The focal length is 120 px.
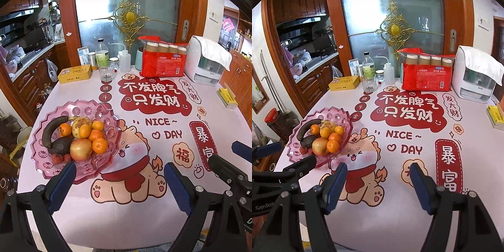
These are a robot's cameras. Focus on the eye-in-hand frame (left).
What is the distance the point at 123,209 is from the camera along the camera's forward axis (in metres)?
0.251

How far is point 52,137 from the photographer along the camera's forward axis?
13.29 inches

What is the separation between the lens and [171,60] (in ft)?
1.783

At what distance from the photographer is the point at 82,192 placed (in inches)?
10.62

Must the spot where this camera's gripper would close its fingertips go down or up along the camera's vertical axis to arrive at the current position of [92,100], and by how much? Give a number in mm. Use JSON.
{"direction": "up", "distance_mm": 126}

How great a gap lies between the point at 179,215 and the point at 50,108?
634mm

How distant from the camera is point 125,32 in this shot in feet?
1.833

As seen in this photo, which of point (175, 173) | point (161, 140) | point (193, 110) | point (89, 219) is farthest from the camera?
point (193, 110)

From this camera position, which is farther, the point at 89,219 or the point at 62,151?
the point at 62,151

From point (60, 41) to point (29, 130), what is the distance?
5.202ft

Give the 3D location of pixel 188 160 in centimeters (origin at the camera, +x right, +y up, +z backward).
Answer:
(20.2, -10.7, -33.5)

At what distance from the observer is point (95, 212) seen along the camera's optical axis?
0.240 m

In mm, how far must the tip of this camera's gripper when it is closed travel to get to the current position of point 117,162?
211

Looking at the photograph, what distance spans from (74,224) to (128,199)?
16.7cm

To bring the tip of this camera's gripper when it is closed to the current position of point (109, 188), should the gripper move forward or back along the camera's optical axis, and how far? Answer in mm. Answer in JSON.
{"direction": "forward", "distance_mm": 154}

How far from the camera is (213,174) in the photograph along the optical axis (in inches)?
11.85

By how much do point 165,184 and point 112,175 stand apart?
0.500 ft

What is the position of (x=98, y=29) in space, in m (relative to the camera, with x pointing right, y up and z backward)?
(-0.153, 0.585, -0.530)

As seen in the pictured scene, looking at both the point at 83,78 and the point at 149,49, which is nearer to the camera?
the point at 149,49

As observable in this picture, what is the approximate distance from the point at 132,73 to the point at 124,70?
0.047 m

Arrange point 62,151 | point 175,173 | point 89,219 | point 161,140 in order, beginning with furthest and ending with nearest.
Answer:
point 161,140, point 62,151, point 89,219, point 175,173

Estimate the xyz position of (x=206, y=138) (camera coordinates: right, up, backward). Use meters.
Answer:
(0.313, -0.046, -0.385)

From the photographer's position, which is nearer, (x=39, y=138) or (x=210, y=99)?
(x=39, y=138)

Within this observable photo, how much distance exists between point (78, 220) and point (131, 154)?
0.246m

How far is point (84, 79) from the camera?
589mm

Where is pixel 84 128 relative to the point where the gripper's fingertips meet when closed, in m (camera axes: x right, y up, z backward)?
(-0.101, 0.033, -0.173)

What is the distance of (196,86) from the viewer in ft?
1.988
